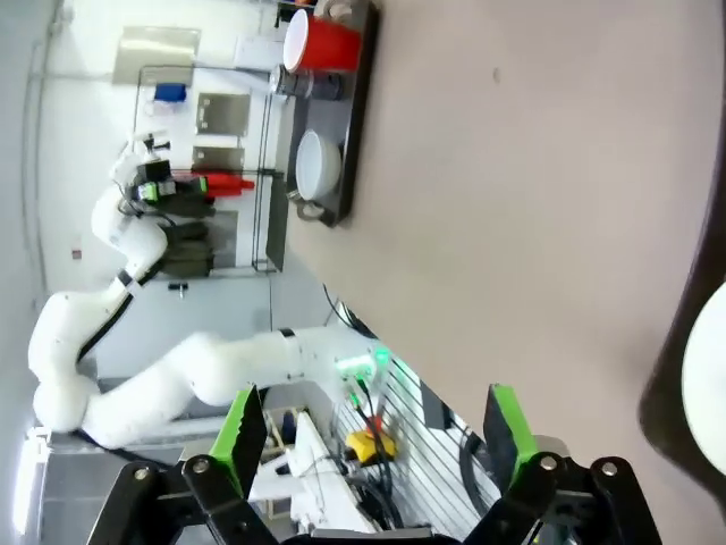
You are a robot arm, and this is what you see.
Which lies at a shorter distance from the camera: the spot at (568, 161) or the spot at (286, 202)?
That would be the spot at (568, 161).

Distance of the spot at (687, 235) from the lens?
That's 0.210 m.

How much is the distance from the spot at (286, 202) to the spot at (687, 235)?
Roughly 3.813 m.

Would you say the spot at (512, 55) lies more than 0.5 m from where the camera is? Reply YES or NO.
NO

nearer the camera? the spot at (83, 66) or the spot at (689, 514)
The spot at (689, 514) is in front.

